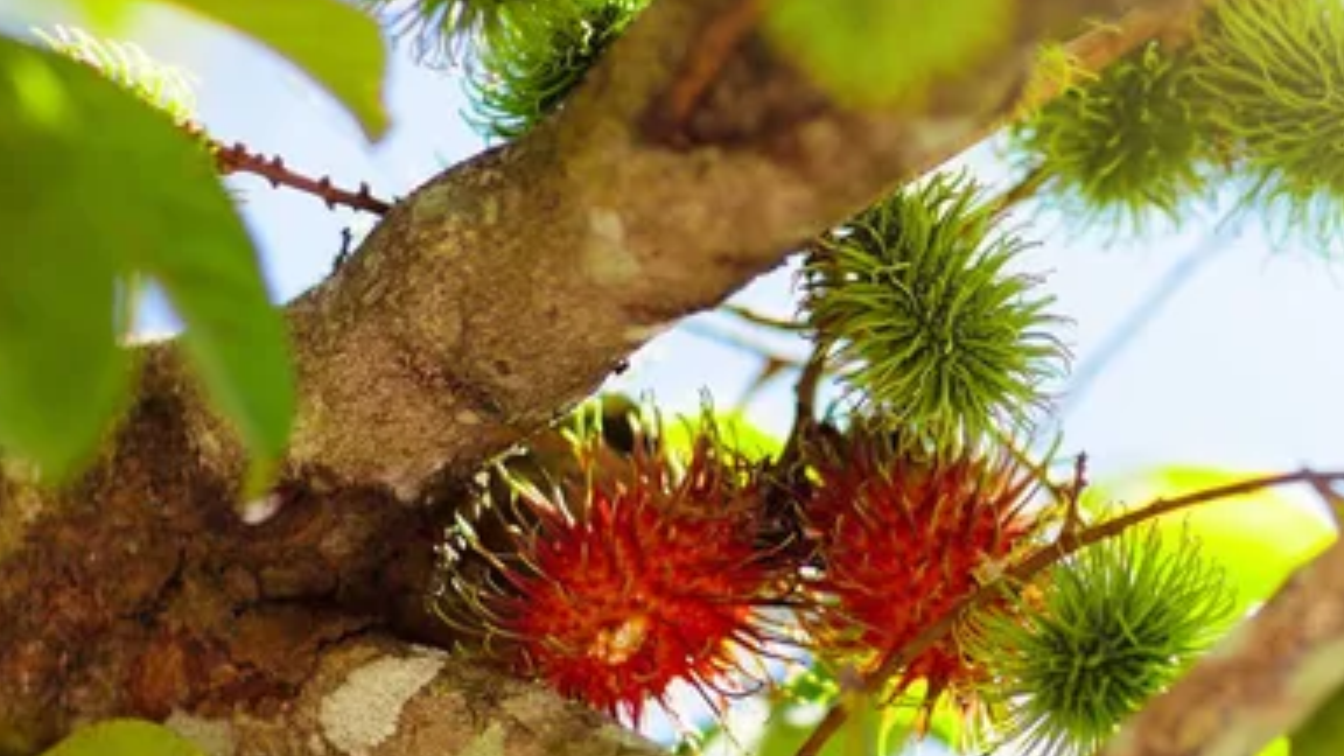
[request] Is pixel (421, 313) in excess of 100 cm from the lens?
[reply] Nope
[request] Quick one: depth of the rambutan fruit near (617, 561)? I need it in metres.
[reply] 0.564
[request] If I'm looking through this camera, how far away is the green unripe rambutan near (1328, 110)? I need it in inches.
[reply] 23.7
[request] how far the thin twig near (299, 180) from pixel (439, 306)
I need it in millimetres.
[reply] 72
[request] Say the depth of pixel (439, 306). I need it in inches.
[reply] 19.8
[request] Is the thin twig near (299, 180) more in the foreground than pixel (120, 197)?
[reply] Nope
